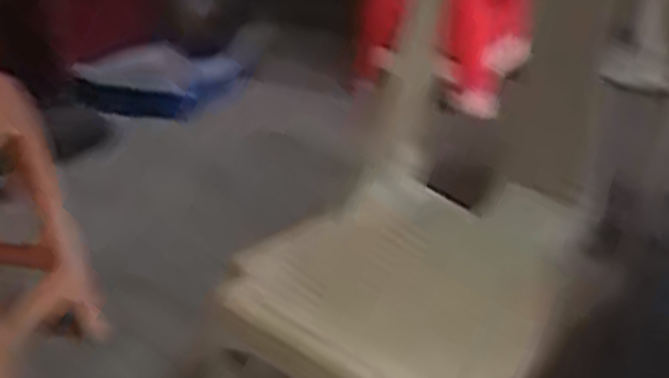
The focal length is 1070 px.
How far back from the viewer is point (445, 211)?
132.1 cm

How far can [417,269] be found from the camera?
1.353 metres

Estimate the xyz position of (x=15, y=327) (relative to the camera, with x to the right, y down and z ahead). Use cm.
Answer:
(-50.9, 22.3, 174.1)

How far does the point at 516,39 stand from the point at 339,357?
180.8 centimetres

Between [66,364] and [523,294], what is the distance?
93.0 cm

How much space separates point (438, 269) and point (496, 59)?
56.73 inches

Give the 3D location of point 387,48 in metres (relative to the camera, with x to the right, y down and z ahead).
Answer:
(0.147, -0.381, 2.944)

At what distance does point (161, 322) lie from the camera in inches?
74.11

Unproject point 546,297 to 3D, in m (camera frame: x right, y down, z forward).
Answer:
(0.253, 0.129, 1.254)

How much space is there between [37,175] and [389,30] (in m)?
1.393

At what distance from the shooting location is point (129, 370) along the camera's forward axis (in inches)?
72.15

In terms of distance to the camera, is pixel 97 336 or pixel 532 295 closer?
pixel 532 295

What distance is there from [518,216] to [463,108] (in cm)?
151.9

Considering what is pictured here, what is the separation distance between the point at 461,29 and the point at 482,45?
7.0 centimetres

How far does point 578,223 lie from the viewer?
120.0 centimetres

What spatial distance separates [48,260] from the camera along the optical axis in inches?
69.98

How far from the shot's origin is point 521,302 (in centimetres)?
127.5

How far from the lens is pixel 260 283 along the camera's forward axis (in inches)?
45.96

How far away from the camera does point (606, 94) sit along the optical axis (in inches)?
108.04
